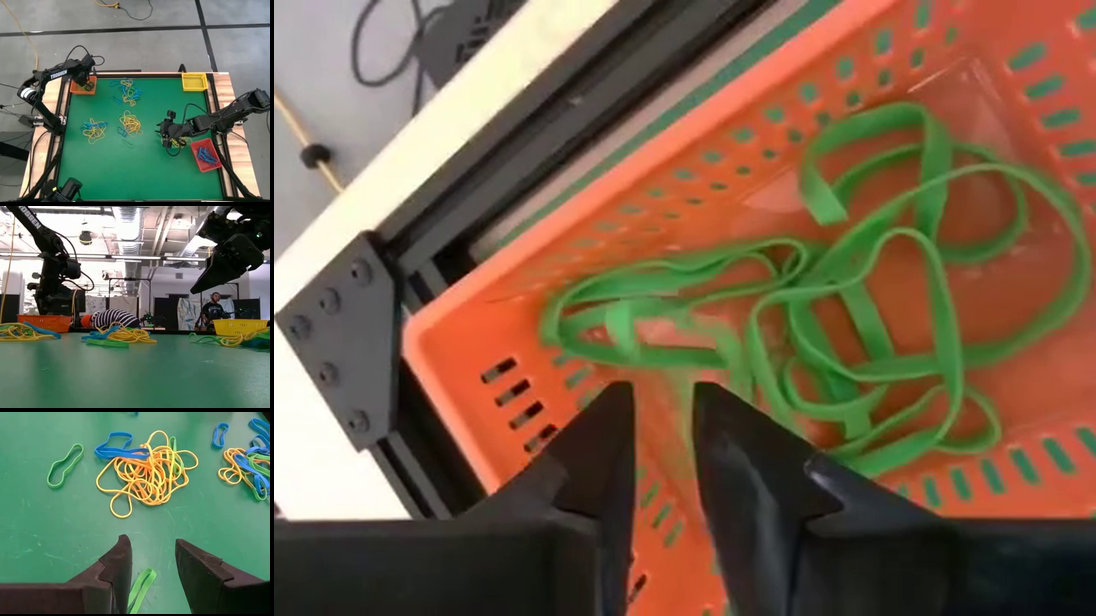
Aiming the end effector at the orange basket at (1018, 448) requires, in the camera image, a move down.
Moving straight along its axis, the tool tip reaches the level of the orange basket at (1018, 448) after 0.8 inches.
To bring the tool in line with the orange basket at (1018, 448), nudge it right.
